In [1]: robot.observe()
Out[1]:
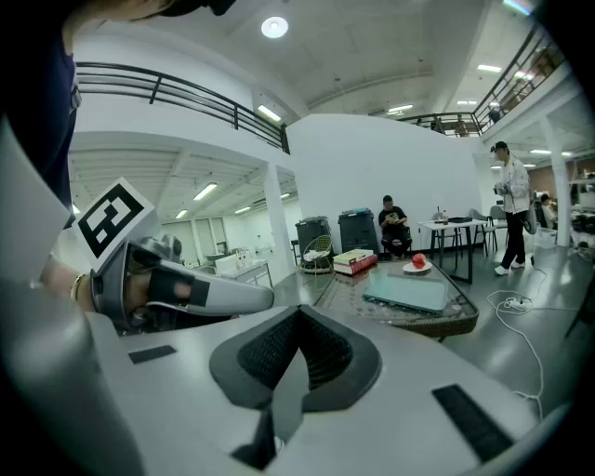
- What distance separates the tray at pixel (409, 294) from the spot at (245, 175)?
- 13.3 feet
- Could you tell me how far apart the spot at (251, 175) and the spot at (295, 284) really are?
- 9.7 feet
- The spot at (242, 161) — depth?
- 7.8 feet
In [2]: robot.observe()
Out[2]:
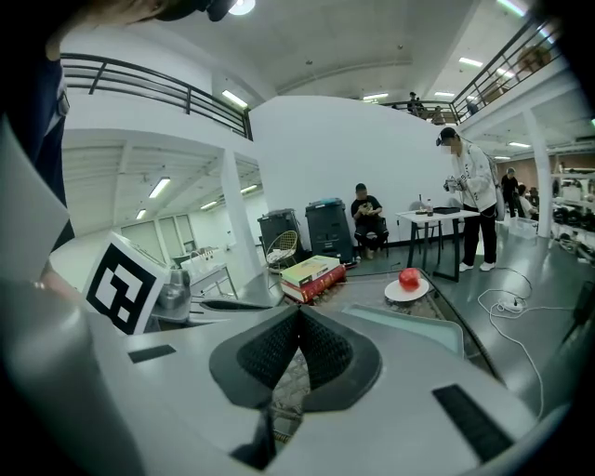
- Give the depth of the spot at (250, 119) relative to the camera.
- 8.7 feet
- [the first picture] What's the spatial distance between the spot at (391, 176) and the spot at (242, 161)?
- 9.5 feet
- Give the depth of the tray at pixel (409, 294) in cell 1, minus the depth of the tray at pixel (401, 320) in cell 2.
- 0.5 feet
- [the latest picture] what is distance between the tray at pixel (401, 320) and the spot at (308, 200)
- 8.4 feet
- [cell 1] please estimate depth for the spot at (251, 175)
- 11.3 feet
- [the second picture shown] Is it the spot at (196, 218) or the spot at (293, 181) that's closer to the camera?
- The spot at (293, 181)
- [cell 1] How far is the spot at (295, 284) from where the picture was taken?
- 7.8 feet
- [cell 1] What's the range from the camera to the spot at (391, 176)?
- 7.7 feet
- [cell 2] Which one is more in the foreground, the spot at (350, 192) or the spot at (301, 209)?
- The spot at (350, 192)
